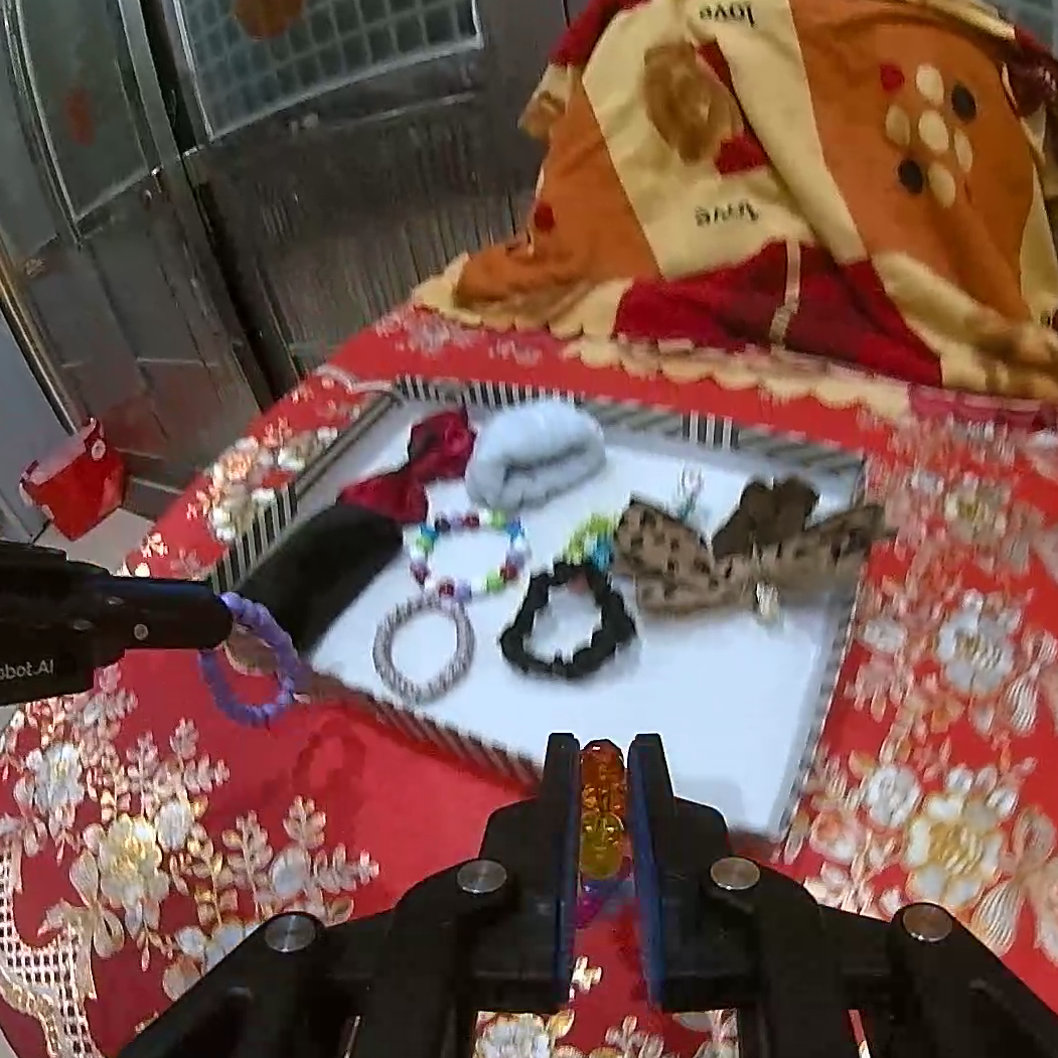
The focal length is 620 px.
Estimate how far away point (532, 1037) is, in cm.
19.0
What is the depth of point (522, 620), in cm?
29.8
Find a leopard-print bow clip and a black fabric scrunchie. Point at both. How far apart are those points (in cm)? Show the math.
Leopard-print bow clip: at (675, 570), depth ≈ 29.2 cm
Black fabric scrunchie: at (614, 634), depth ≈ 28.3 cm
Gap across the image ≈ 4.2 cm
Depth gap = 29.2 - 28.3 = 0.9 cm
Distance = √(gap across the image² + depth gap²) = √(4.2² + 0.9²) = 4.3 cm
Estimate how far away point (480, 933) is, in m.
0.07
